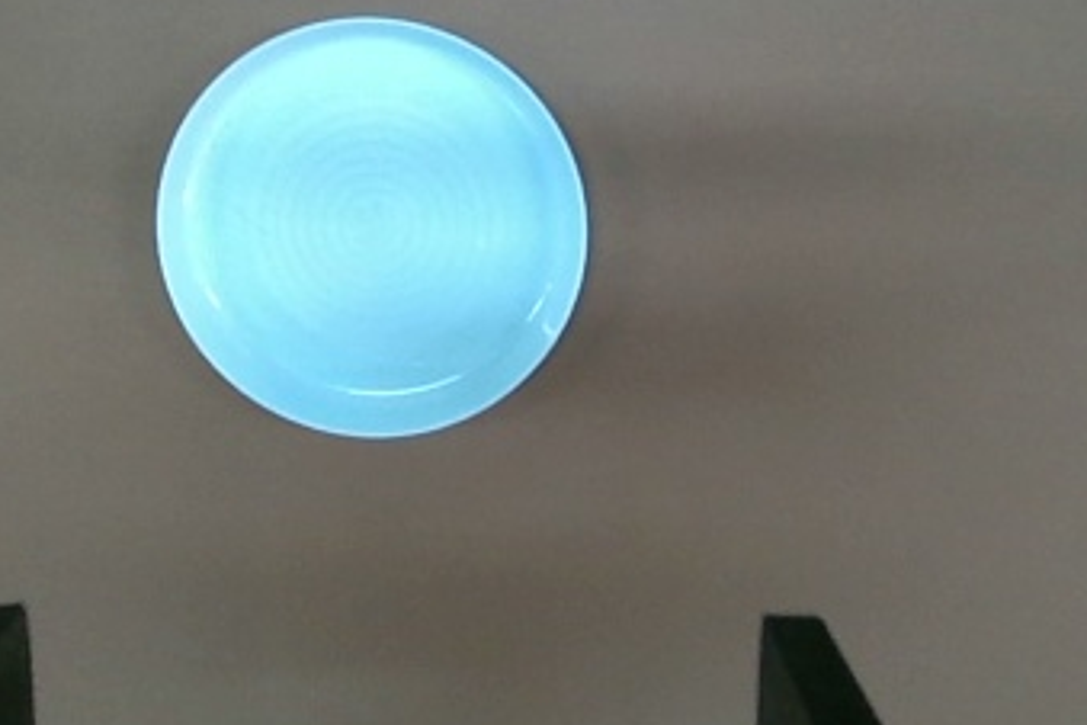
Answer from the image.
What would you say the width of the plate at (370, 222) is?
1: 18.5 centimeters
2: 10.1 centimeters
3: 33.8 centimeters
1
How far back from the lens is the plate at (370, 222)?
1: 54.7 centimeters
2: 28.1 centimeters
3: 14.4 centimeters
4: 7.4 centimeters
1
